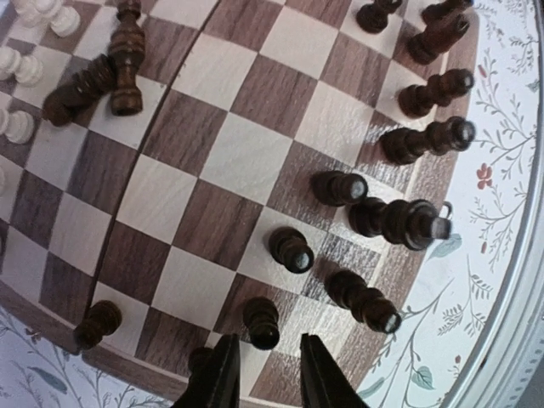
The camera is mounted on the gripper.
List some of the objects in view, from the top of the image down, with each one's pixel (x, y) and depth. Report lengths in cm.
1. white chess piece: [65, 20], 9.8 cm
2. dark brown chess piece: [439, 36], 10.2 cm
3. dark brown chess piece: [127, 48], 9.7 cm
4. dark brown chess piece: [86, 87], 9.8 cm
5. dark brown chess piece: [416, 101], 11.6 cm
6. dark brown chess piece: [403, 145], 11.3 cm
7. dark brown chess piece: [330, 188], 11.2 cm
8. wooden chessboard: [196, 213], 11.7 cm
9. dark brown chess piece: [415, 224], 7.8 cm
10. dark brown chess piece: [287, 246], 10.0 cm
11. dark brown chess piece: [369, 306], 9.4 cm
12. dark brown chess piece: [260, 314], 10.8 cm
13. dark brown chess piece: [104, 318], 10.3 cm

